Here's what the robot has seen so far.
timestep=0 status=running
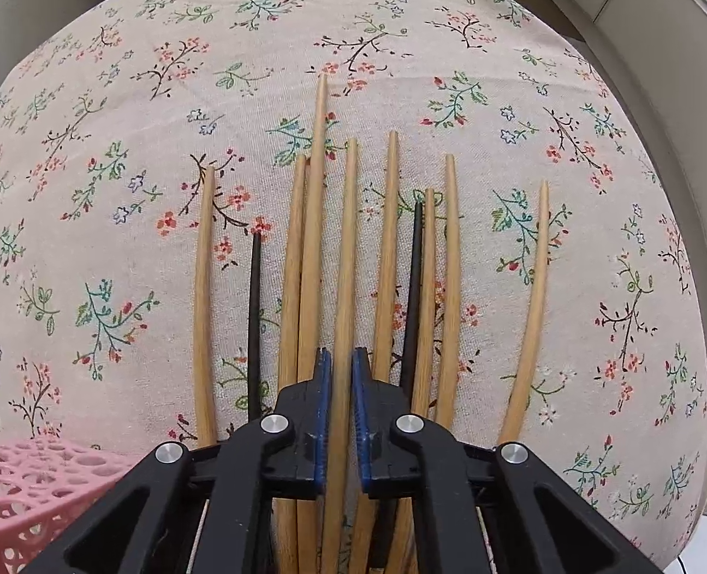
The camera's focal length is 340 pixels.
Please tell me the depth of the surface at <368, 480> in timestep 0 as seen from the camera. roughly 65 mm
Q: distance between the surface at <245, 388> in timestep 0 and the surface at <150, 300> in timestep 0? roughly 57 mm
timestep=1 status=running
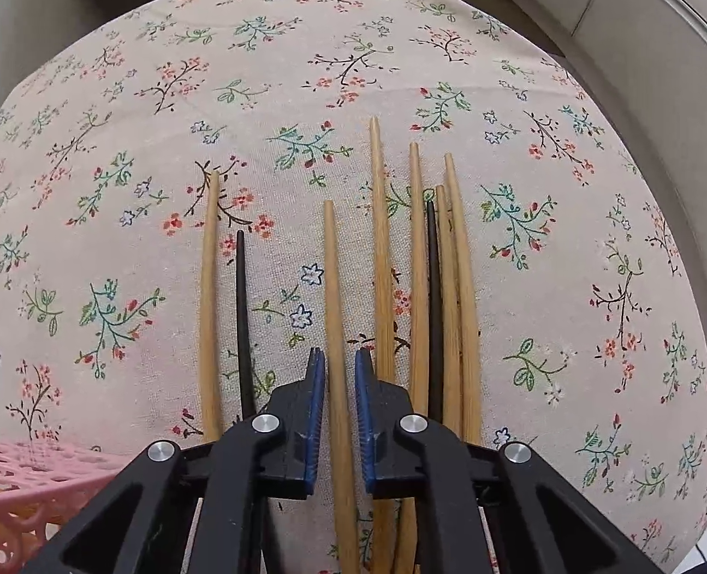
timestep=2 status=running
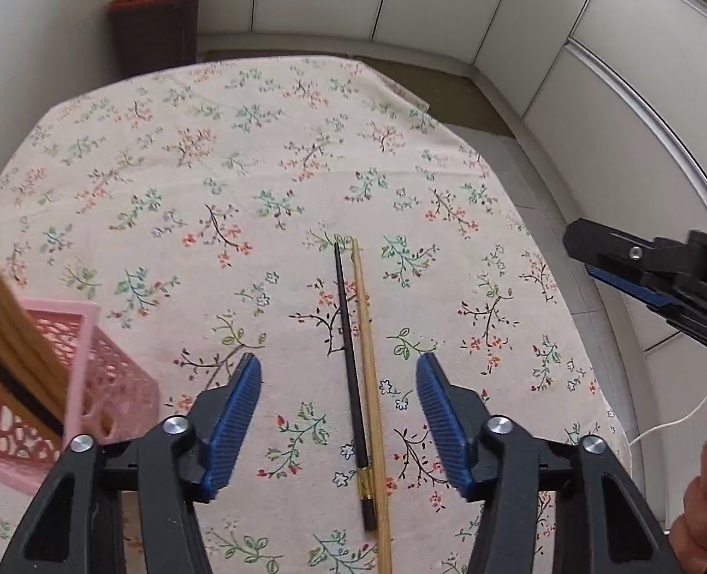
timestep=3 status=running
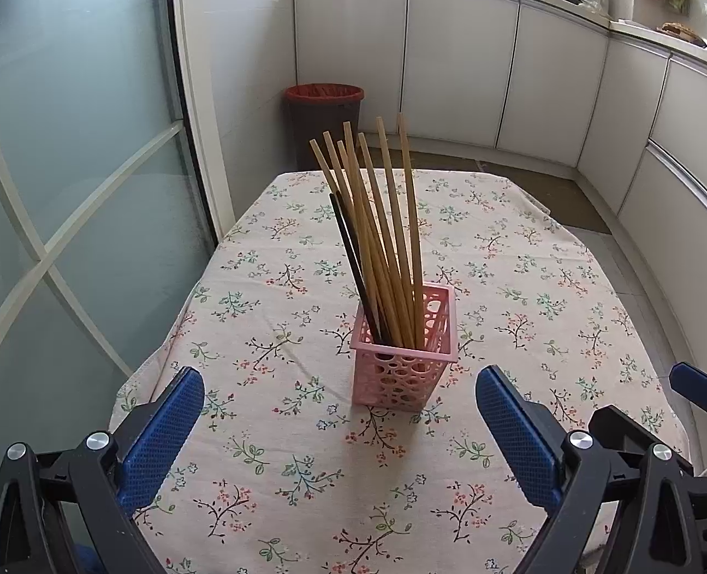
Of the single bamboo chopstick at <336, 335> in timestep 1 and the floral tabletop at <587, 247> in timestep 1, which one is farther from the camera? the floral tabletop
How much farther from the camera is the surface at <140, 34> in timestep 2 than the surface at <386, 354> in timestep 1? 404 mm
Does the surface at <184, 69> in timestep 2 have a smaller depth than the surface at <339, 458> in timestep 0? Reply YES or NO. NO
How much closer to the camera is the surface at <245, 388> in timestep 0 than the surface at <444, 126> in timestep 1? 45 mm
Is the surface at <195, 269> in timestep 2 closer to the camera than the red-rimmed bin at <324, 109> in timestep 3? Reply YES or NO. YES
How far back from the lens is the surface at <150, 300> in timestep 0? roughly 127 mm
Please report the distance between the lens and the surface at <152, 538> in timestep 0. roughly 40 mm
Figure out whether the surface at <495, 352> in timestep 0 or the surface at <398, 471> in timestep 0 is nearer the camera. the surface at <398, 471> in timestep 0
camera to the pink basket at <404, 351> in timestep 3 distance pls roughly 232 mm
